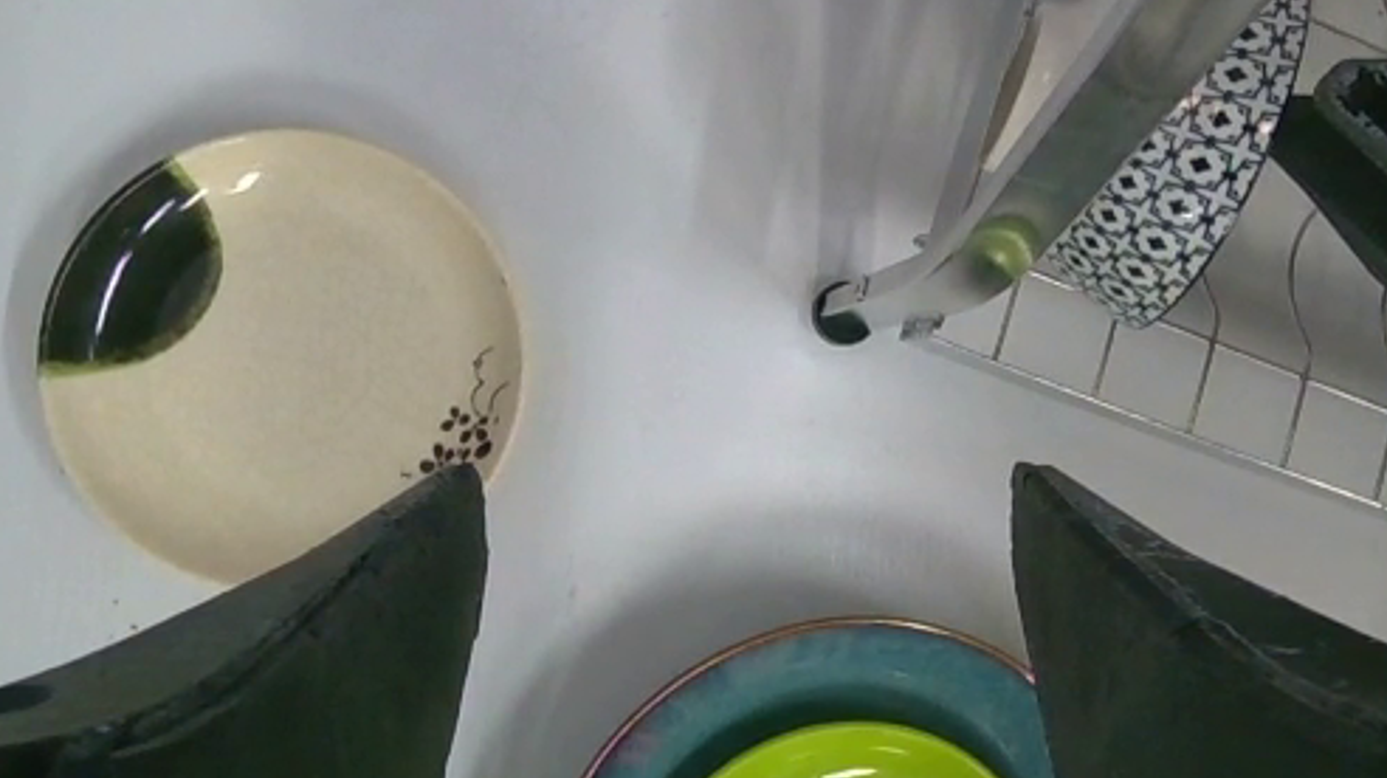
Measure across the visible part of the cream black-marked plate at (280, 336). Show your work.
True size ≈ 15.2 cm
Opposite edges: (50, 434), (492, 247)
Apparent size = sqrt((492 - 50)^2 + (434 - 247)^2) = 480 px
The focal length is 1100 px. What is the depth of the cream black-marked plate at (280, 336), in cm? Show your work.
Depth = focal length * true size / apparent size = 1100 * 15.2 / 480 = 34.8 cm
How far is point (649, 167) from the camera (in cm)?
40.0
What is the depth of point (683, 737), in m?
0.37
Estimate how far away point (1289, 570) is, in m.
0.44
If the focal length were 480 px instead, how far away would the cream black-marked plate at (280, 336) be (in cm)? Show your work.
Depth = focal length * true size / apparent size = 480 * 15.2 / 480 = 15.2 cm
